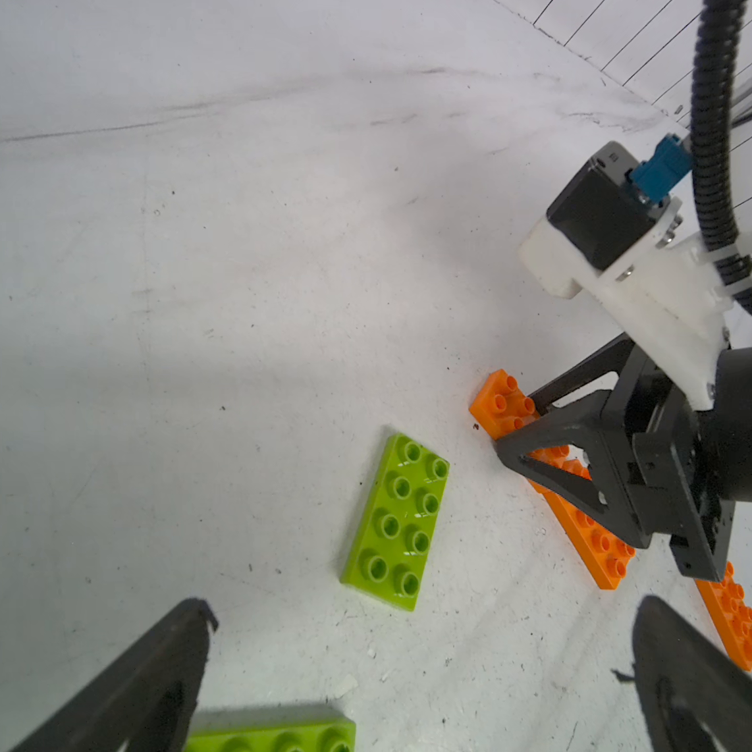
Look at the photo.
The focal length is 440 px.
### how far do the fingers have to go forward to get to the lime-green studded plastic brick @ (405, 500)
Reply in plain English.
About 3.4 inches, forward only.

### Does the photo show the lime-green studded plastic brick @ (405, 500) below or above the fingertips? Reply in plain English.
The lime-green studded plastic brick @ (405, 500) appears above the fingertips in the photo.

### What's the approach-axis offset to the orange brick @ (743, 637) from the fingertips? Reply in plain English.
Close to 5.1 inches.

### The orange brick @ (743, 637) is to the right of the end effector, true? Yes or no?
Yes

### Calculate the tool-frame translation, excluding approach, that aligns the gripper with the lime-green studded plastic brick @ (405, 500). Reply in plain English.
The gripper should go 0.1 inches to the right and 2.0 inches down.

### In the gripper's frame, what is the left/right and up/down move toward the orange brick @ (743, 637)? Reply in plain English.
The alignment correction needed for the orange brick @ (743, 637) in the end effector's frame is 9.2 inches to the right and 8.1 inches down.

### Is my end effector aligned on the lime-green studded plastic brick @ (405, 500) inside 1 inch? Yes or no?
No

